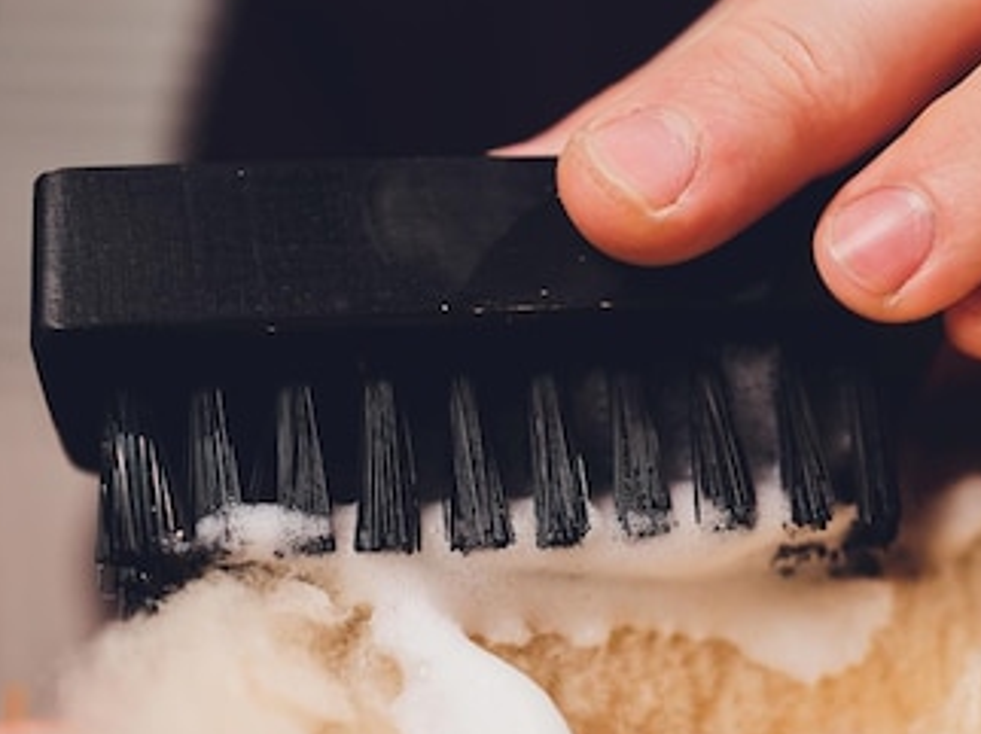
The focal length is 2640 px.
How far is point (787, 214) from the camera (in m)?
0.262
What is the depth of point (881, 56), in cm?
26.5
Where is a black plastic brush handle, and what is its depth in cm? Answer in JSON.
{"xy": [370, 275], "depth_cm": 24.9}
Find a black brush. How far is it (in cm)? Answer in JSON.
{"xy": [443, 367], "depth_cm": 25.3}
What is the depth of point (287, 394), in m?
0.250
